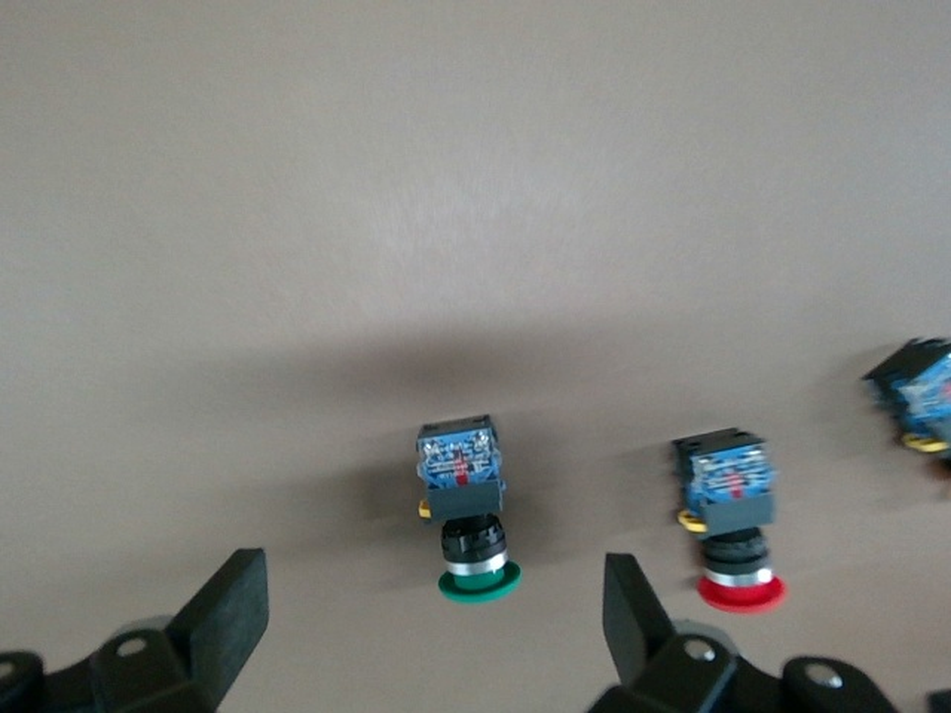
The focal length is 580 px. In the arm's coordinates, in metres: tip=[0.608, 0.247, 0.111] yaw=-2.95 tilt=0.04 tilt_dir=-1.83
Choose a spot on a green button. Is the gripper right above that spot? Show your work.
Green button: pixel (476, 513)
Spot straight below the gripper: (449, 477)
Offset right in the picture ~ 0.011 m
Offset up in the picture ~ -0.016 m
Picture right, in the arm's axes = (cos(yaw), sin(yaw)) = (cos(-2.95), sin(-2.95)) = (-0.982, -0.190)
Picture up, in the arm's axes = (-sin(yaw), cos(yaw)) = (0.190, -0.982)
Move = offset right * picture right + offset up * picture up = 0.011 * (-0.982, -0.190) + (-0.016) * (0.190, -0.982) = (-0.014, 0.014) m
Target = tip + move = (0.608, 0.247) + (-0.014, 0.014) = (0.594, 0.261) m
Length of the move = sqrt((-0.014)**2 + 0.014**2) = 0.01980 m
Lined up (within 0.02 m)? 0.01980 < 0.02, so yes
